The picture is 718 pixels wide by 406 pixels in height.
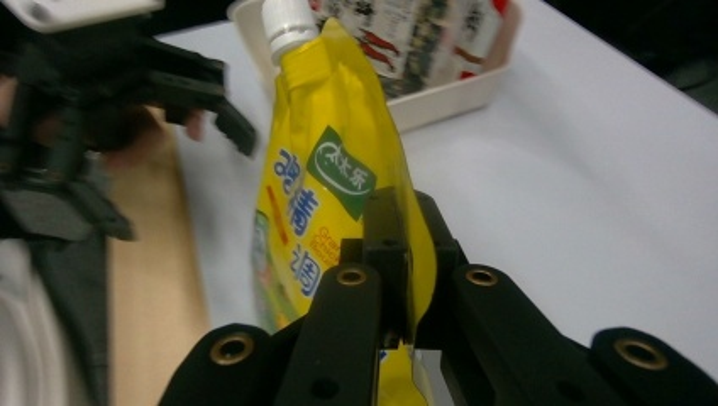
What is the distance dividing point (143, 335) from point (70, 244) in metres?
0.141

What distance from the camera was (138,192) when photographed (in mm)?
346

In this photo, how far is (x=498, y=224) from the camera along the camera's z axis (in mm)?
294

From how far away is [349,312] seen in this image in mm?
63

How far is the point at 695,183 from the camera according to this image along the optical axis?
31.3cm

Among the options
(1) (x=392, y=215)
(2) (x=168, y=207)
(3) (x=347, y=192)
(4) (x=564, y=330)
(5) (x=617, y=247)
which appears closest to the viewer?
(1) (x=392, y=215)

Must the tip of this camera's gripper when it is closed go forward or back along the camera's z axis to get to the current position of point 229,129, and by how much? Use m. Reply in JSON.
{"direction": "forward", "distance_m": 0.144}

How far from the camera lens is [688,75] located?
1.388m

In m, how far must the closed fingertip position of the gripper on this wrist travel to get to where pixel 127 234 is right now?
0.160

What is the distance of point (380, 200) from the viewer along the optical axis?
99mm

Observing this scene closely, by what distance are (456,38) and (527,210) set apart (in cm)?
15.0

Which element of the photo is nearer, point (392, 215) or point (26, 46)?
point (392, 215)

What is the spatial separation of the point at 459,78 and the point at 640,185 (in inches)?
7.10

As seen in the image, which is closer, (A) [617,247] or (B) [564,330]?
(B) [564,330]

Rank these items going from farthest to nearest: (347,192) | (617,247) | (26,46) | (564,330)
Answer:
(617,247)
(564,330)
(26,46)
(347,192)

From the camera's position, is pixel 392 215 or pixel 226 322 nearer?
pixel 392 215

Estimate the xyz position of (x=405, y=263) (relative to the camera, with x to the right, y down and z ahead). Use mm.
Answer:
(10, 13, 78)

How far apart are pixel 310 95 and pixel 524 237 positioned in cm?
22.4

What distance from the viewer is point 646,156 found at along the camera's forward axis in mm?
332

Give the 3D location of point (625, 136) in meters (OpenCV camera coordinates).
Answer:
(0.255, -0.063, 0.348)

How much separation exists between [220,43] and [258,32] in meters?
0.135

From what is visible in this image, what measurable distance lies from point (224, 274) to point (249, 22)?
0.750 ft

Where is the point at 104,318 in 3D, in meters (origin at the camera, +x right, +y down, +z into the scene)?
(-0.203, 0.093, 0.292)

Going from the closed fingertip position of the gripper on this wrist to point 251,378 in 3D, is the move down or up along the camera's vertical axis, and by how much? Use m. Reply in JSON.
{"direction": "down", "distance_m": 0.019}

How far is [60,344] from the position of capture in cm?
27.5

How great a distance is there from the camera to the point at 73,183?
0.638 feet

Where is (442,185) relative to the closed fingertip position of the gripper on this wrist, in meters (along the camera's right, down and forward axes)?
(0.064, -0.021, 0.206)
